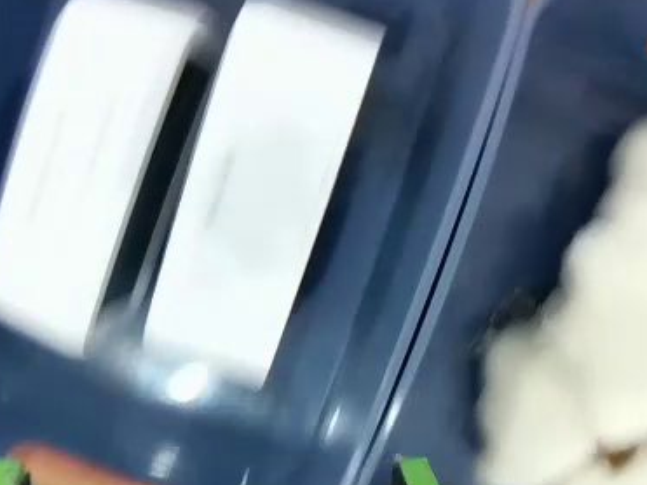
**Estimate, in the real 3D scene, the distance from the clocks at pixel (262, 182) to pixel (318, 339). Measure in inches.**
3.6 in.

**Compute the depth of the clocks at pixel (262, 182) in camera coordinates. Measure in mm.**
231 mm.

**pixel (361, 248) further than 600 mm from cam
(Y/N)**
N.

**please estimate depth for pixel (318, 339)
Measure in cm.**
29.0 cm.

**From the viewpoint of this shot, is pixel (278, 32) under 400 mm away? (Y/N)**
Y.

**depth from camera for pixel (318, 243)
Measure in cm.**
28.2 cm.

